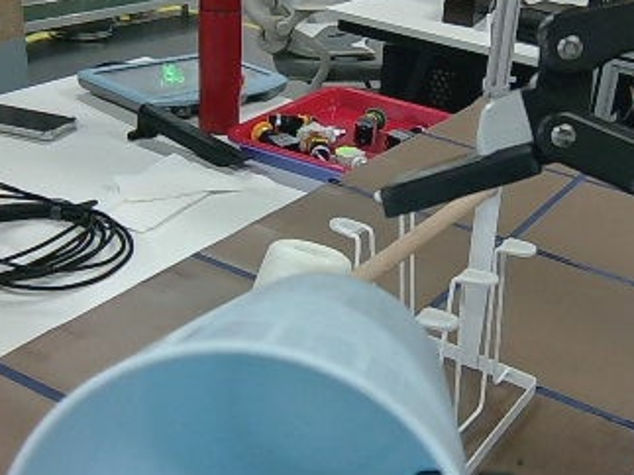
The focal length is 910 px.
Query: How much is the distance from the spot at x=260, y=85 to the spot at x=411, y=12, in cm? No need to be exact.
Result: 84 centimeters
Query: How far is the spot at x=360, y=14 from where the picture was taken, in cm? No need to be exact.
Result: 222 centimeters
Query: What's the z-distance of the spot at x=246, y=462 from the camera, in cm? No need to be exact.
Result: 21 centimeters
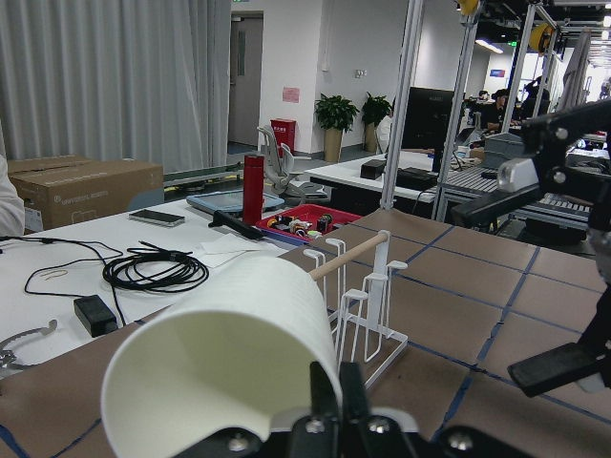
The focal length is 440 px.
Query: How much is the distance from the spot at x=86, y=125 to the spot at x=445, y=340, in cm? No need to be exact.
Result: 358 centimeters
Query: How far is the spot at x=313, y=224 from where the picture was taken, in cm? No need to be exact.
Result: 142 centimeters
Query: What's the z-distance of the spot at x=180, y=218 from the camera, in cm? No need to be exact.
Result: 139 centimeters
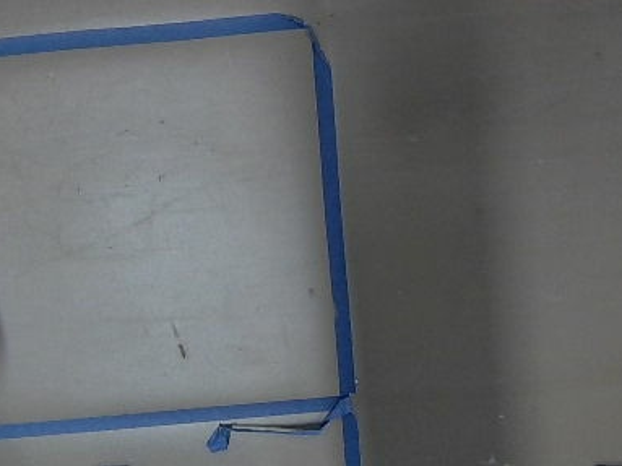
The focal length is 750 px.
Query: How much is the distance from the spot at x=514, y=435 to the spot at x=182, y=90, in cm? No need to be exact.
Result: 30 centimeters
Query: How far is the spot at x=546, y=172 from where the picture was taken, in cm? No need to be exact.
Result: 45 centimeters
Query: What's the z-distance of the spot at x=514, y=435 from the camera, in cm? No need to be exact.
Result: 49 centimeters
